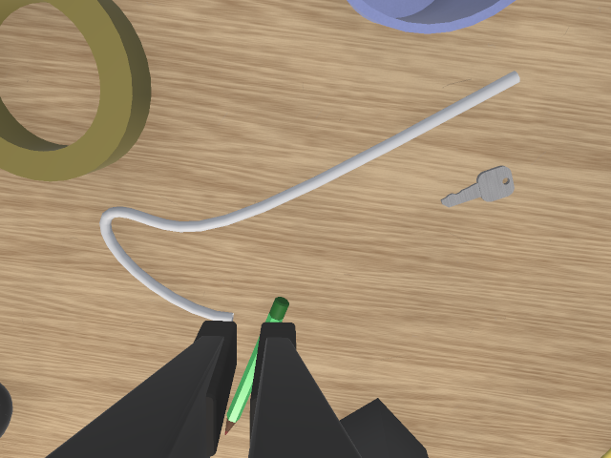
- Which is closest to the camera between the key at (484, 187) and the pencil at (247, 376)?
= key
- Which is the far one, pixel (233, 158) or pixel (236, 398)?
= pixel (236, 398)
- depth from camera for pixel (104, 270)
Answer in meters. Digits only.
= 0.261
- What's the z-distance of pixel (425, 435) from the camera? Answer in meters. Digits only.
= 0.298
- Report the depth value at pixel (351, 103). Answer in meters. Digits only.
= 0.220
